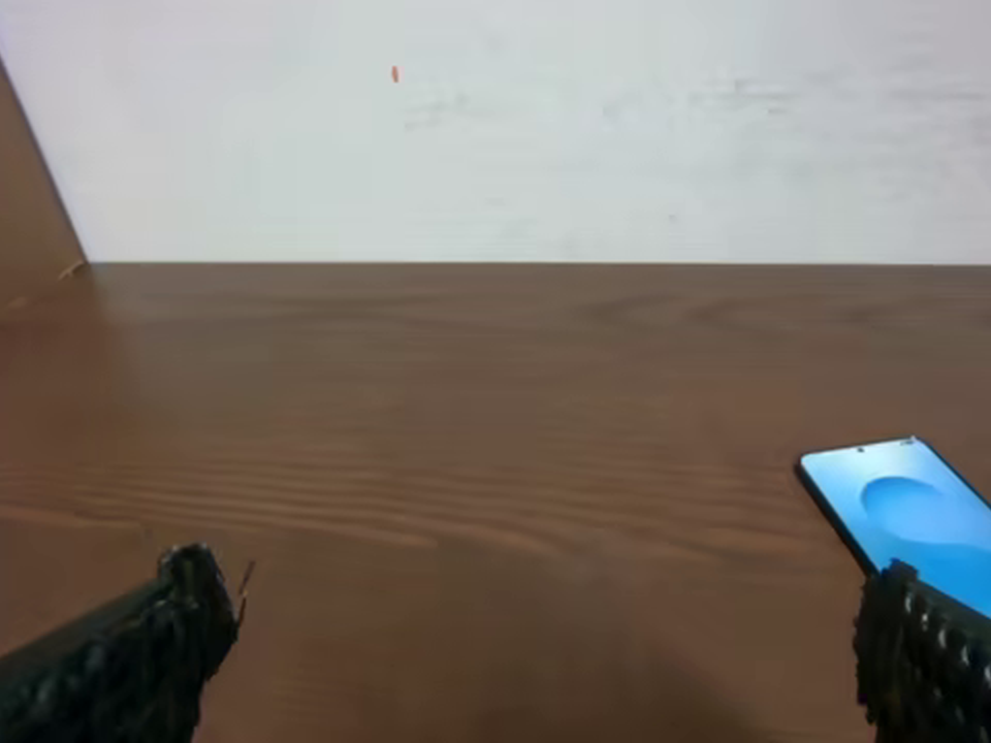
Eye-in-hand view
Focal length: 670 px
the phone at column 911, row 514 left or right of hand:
right
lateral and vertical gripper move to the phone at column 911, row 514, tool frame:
right 17.3 centimeters; down 12.5 centimeters
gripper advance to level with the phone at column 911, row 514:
18.0 centimeters
